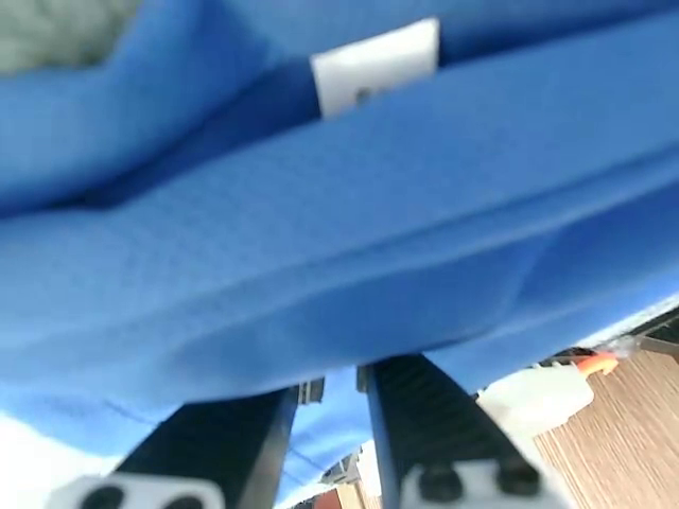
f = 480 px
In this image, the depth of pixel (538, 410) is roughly 19.7 centimetres.
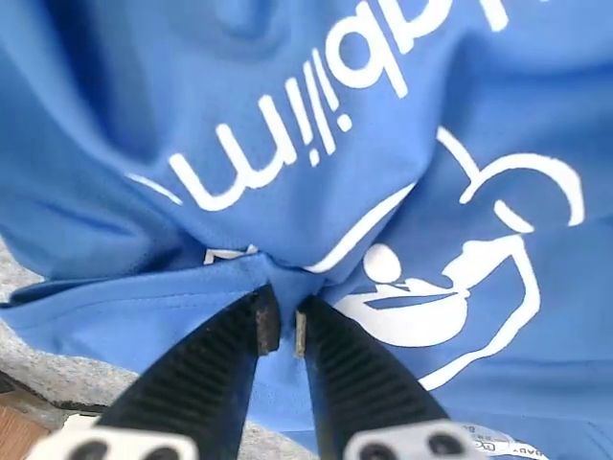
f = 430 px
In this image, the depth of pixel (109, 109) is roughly 11.2 centimetres.
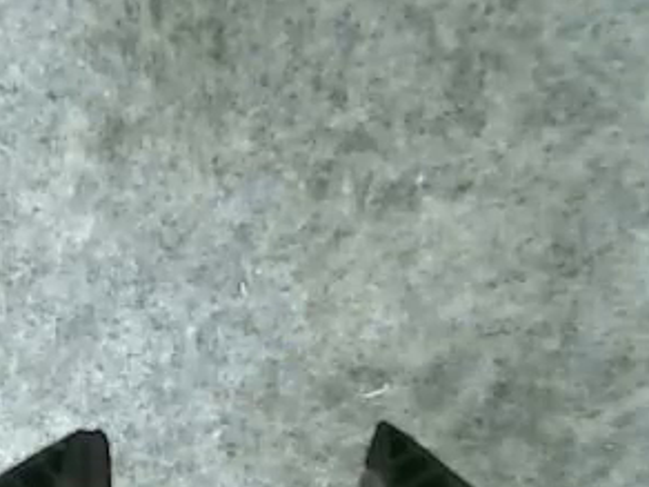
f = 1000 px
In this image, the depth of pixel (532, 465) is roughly 19.1 centimetres.
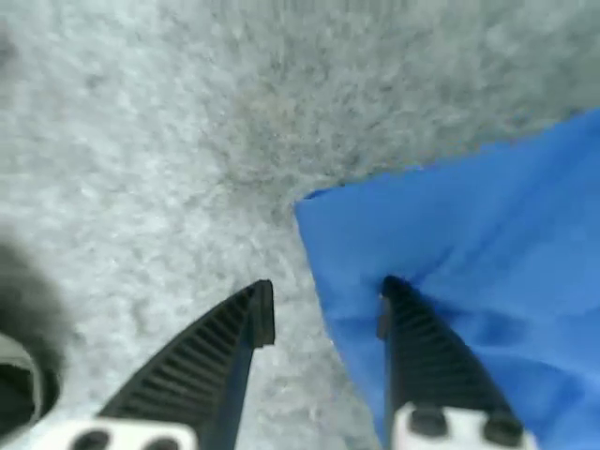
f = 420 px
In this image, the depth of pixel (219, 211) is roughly 13.5 centimetres.
